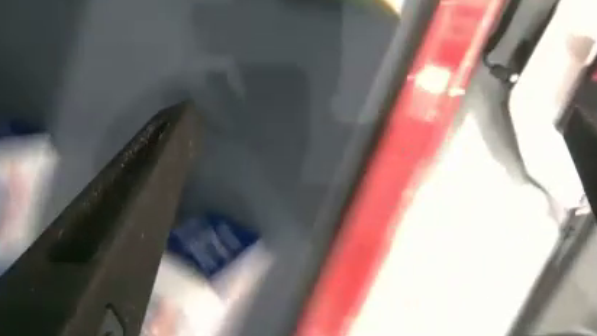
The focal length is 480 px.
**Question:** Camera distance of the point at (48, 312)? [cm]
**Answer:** 7.6 cm.

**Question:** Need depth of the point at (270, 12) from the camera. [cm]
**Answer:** 21.6 cm.

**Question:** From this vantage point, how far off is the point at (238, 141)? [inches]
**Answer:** 8.9 in.

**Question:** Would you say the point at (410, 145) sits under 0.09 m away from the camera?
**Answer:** No.

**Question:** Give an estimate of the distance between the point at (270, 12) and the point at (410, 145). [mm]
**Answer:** 90 mm.

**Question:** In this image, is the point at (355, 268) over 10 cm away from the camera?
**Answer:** Yes.

